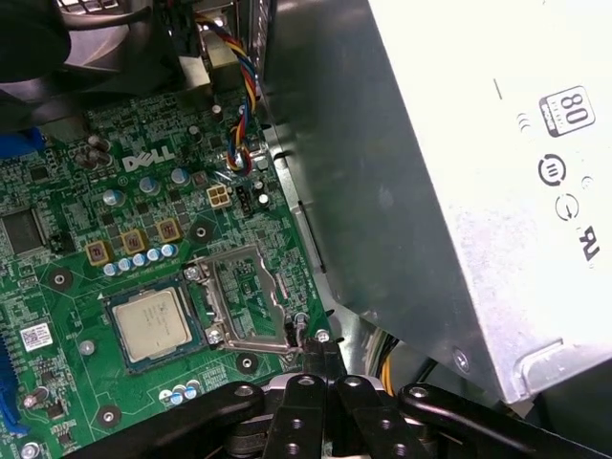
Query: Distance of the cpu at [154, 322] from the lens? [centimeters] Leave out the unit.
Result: 19.4
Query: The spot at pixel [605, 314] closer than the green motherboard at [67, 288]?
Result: yes
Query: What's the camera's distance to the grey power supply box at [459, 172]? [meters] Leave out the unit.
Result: 0.075
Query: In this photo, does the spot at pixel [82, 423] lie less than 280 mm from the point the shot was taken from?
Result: yes
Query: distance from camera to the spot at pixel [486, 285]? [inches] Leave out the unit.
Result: 2.9
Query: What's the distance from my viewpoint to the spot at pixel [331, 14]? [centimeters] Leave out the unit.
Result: 9.2
